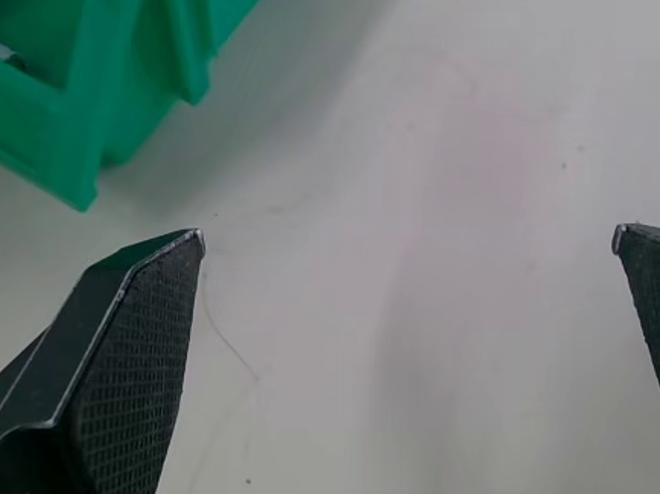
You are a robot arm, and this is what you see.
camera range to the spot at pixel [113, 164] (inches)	7
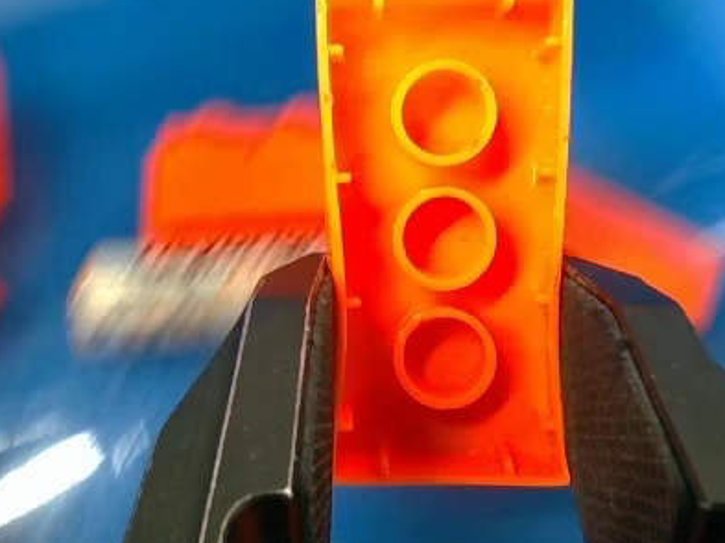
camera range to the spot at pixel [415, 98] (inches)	4
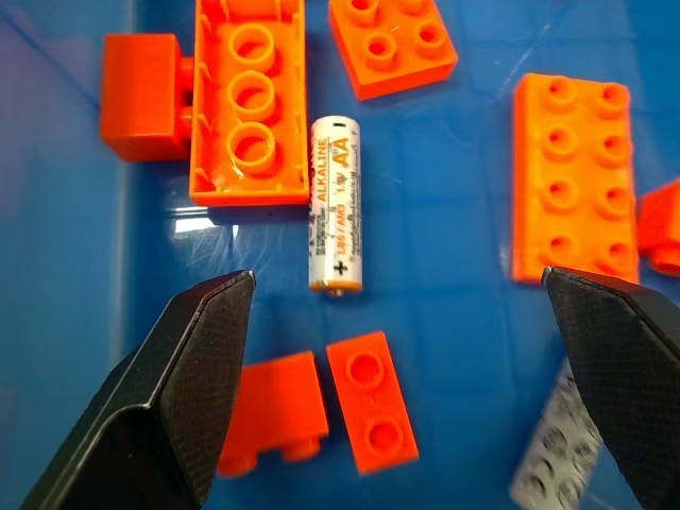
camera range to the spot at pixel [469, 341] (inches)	5
